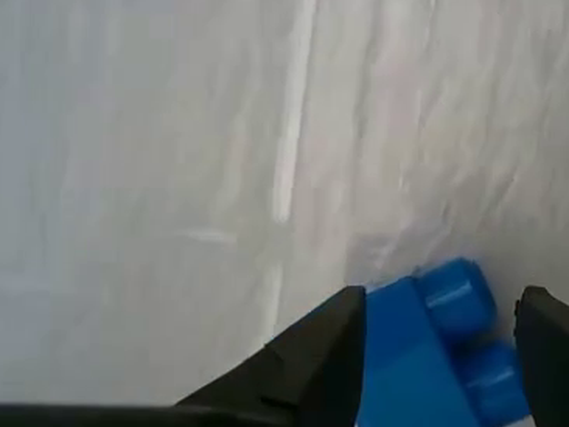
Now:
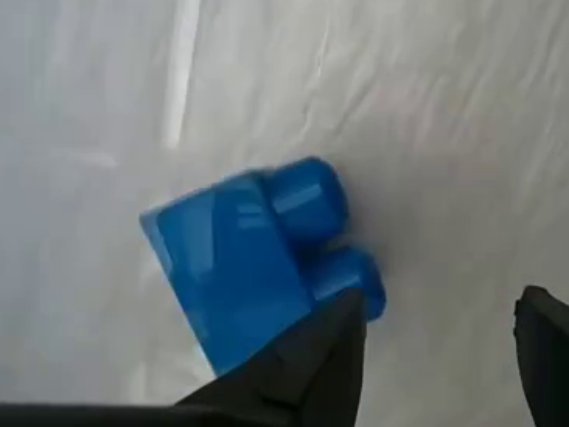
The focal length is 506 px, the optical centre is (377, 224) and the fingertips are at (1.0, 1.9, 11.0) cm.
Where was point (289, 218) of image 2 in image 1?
[441, 314]
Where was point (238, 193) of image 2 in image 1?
[394, 295]
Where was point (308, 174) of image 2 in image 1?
[456, 273]
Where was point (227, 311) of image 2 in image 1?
[392, 419]
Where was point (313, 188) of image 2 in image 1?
[463, 286]
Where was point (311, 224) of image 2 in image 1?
[462, 318]
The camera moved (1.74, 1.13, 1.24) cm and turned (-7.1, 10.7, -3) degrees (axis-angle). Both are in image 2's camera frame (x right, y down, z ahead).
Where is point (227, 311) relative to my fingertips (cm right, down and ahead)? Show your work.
Same point in image 1: (392, 419)
Lens distortion: small
Without the rotation = (392, 419) rotated by (7.1, -10.7, 3) degrees = (290, 350)
Shift in x = 290 - 227 = 63 px
Pixels from centre = 290 - 377 = -87 px
Depth = (focal length × move right - pixels from centre × move ahead) / shift = (506 × 1.74 - (-87) × 1.24) / 63 = (880.44 - (-107.88)) / 63 = 988.32 / 63 = 15.7 cm
Right of the camera = (x - centre x) × depth / focal length = (227 - 377) × 15.7 / 506 = -4.7 cm
Down from the camera = (y - centre y) × depth / focal length = (311 - 224) × 15.7 / 506 = 2.7 cm
Offset = (right, down, depth) - fingertips = (-4.7, 2.7, 15.7) - (1.0, 1.9, 11.0) = (-5.7, 0.8, 4.7) cm
Between the fingers? no
